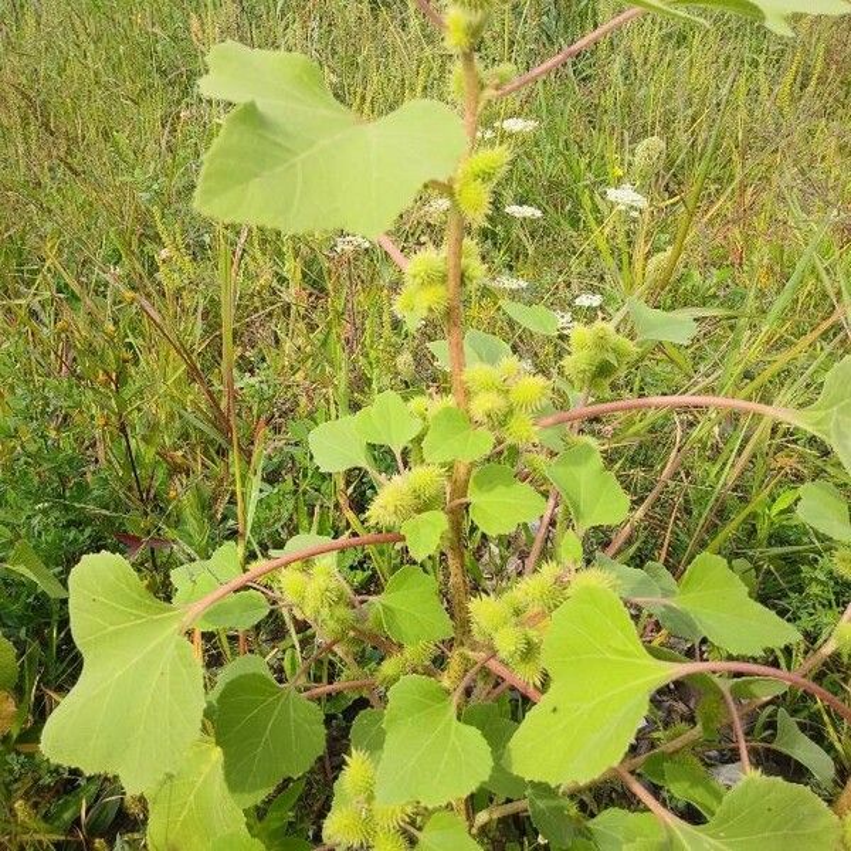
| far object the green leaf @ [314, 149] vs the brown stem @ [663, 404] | brown stem |
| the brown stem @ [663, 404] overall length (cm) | 12.3 |
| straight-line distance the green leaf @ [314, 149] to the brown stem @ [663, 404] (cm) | 23.8 |
